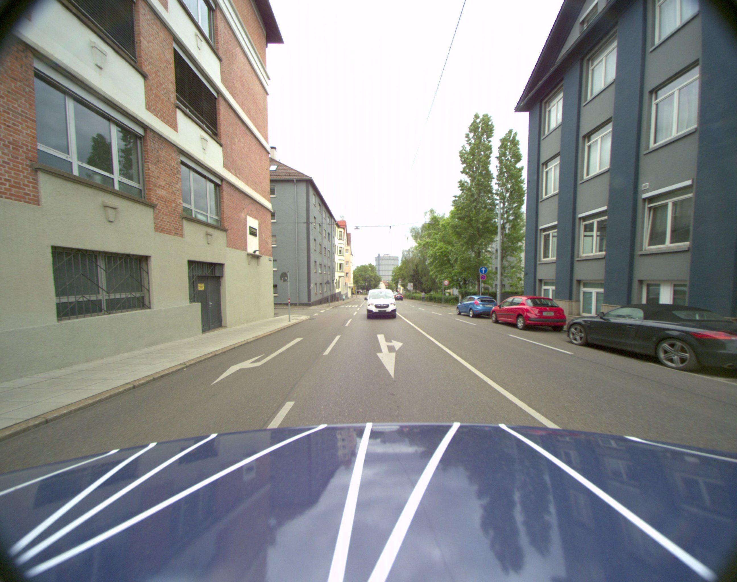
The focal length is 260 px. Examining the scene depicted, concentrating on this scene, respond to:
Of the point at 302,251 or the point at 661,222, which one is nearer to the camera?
the point at 661,222

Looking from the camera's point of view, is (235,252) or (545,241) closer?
(235,252)

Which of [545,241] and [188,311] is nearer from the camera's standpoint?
[188,311]

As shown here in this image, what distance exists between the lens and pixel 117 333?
6.62 metres

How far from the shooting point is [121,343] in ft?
22.1

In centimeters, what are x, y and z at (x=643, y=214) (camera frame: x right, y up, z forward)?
(1051, 305, 995)

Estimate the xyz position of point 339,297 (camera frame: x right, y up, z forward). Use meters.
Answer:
(-5.71, -0.74, 49.43)

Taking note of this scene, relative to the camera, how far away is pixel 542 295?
634 inches

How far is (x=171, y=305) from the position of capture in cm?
844

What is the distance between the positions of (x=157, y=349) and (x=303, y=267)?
2074cm

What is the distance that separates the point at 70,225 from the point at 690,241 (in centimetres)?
1711

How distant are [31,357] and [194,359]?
8.87 ft

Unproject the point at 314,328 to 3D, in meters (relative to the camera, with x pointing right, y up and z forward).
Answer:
(-2.85, -1.76, 13.19)

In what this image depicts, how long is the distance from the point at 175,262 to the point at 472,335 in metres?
10.9

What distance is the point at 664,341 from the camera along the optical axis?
550cm

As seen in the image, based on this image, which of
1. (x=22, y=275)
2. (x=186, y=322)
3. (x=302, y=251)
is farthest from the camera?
(x=302, y=251)

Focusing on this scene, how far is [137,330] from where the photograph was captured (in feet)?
23.7

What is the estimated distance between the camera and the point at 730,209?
7.36 meters

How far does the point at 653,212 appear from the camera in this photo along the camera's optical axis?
32.4 ft

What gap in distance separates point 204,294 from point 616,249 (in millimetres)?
17127

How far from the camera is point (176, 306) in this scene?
8.70m

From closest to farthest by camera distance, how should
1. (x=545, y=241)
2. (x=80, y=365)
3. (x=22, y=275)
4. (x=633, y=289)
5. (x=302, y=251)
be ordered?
(x=22, y=275)
(x=80, y=365)
(x=633, y=289)
(x=545, y=241)
(x=302, y=251)

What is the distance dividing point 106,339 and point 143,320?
3.60 feet
